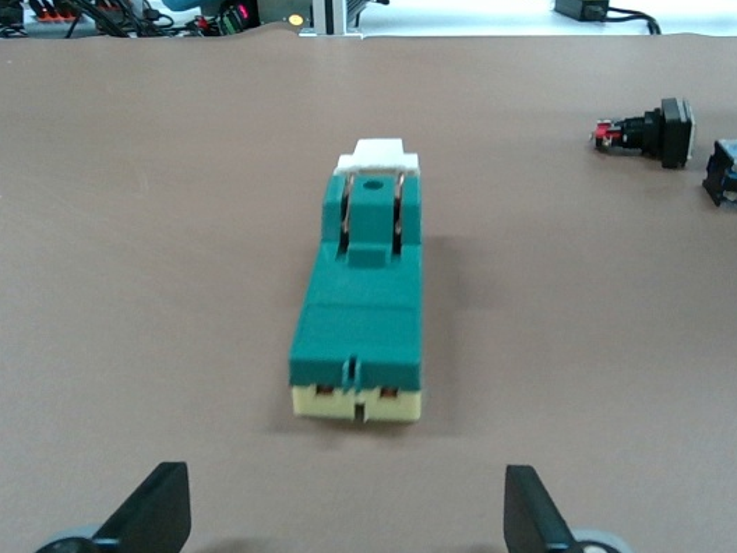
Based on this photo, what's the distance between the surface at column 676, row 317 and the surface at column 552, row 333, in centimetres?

5.8 cm

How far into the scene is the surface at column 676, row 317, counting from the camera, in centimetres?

23.0 cm

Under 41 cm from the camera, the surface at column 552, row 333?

Yep

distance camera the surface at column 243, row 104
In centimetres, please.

48.4 cm

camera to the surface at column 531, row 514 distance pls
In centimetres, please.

12.1 cm

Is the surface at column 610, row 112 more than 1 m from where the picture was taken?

Nope

